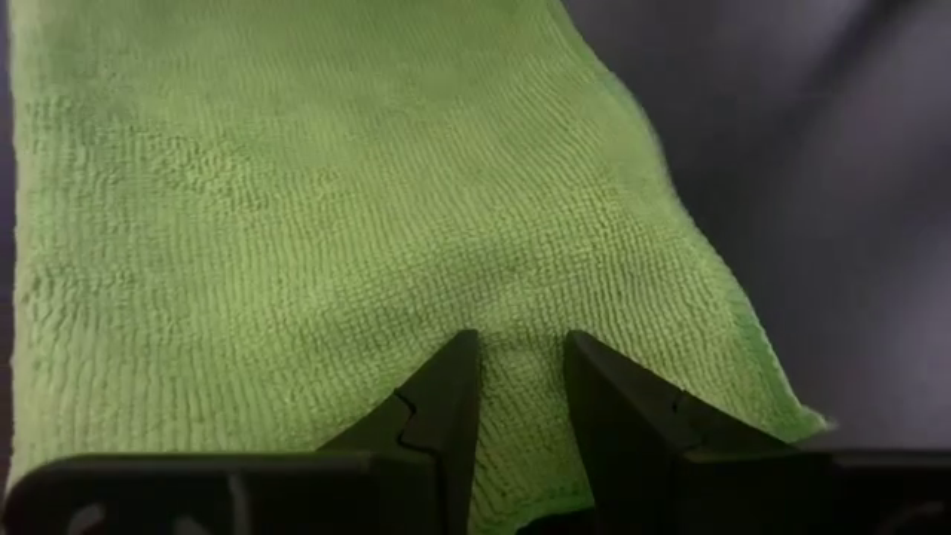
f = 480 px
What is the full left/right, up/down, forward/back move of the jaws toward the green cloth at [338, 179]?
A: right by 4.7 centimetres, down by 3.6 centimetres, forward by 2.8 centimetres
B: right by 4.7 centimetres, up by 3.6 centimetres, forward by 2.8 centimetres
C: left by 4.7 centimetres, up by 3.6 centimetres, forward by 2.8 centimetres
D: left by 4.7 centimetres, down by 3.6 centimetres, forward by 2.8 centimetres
C

